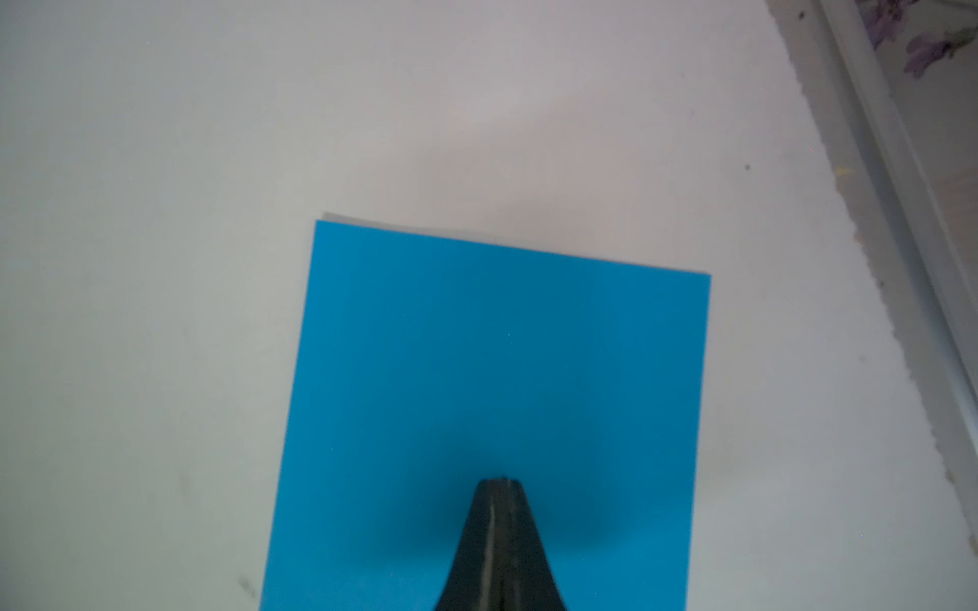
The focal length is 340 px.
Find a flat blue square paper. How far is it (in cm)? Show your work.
Location: (491, 344)
Edge pixels: (289, 415), (695, 471)
Size in pixels = √((695 - 289)² + (471 - 415)²) = 410 px
Actual size ≈ 11.8 cm
Depth = focal length × actual size / size in pixels = 340 × 11.8 / 410 = 9.8 cm
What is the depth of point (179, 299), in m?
0.10
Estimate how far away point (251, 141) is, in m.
0.10
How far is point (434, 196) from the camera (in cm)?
10.2
